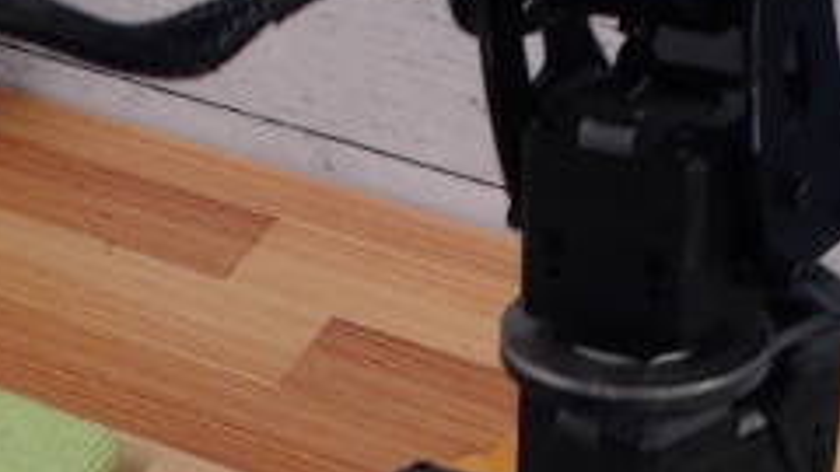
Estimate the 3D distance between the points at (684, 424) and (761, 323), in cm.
2.0
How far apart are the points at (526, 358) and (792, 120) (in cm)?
5.0
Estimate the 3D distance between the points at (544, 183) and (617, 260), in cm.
1.5
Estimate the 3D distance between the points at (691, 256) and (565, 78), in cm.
4.0
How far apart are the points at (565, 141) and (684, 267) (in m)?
0.024
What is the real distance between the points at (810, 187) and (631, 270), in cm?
2.7
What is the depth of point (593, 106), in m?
0.295
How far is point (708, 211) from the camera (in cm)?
28.9
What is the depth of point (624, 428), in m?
0.306
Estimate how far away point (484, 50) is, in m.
0.296
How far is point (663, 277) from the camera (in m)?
0.294
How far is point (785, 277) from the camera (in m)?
0.298
